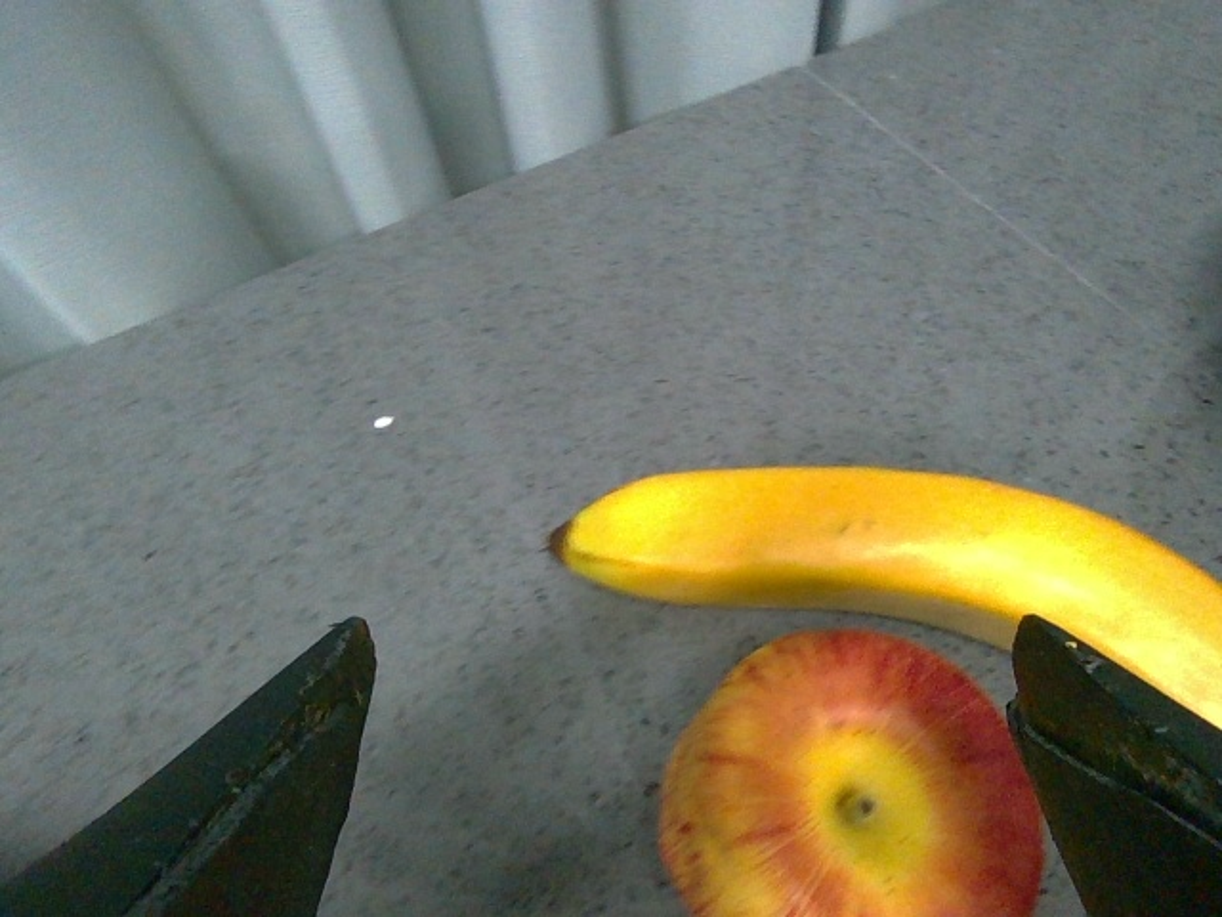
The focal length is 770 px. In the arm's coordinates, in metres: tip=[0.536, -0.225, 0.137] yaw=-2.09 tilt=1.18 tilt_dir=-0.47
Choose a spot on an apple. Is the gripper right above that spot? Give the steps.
Apple: pixel (856, 805)
Where the gripper would land: (681, 748)
Gap right in the picture ≈ 0.029 m
Gap up in the picture ≈ -0.012 m
Picture right, in the arm's axes = (cos(yaw), sin(yaw)) = (cos(-2.09), sin(-2.09)) = (-0.496, -0.868)
Picture up, in the arm's axes = (-sin(yaw), cos(yaw)) = (0.868, -0.496)
Move = gap right * picture right + gap up * picture up = 0.029 * (-0.496, -0.868) + (-0.012) * (0.868, -0.496) = (-0.025, -0.019) m
Target = tip + move = (0.536, -0.225) + (-0.025, -0.019) = (0.511, -0.244) m
Length of the move = sqrt((-0.025)^2 + (-0.019)^2) = 0.031 m
Lined up (within 0.02 m)? 0.031 >= 0.02, so no
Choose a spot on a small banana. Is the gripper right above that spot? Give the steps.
Small banana: pixel (879, 543)
Where the gripper would land: (681, 748)
Gap right in the picture ≈ 0.050 m
Gap up in the picture ≈ 0.055 m
Picture right, in the arm's axes = (cos(yaw), sin(yaw)) = (cos(-2.09), sin(-2.09)) = (-0.496, -0.868)
Picture up, in the arm's axes = (-sin(yaw), cos(yaw)) = (0.868, -0.496)
Move = gap right * picture right + gap up * picture up = 0.050 * (-0.496, -0.868) + 0.055 * (0.868, -0.496) = (0.023, -0.071) m
Target = tip + move = (0.536, -0.225) + (0.023, -0.071) = (0.559, -0.296) m
Length of the move = sqrt(0.023^2 + (-0.071)^2) = 0.075 m
Lined up (within 0.02 m)? 0.075 >= 0.02, so no
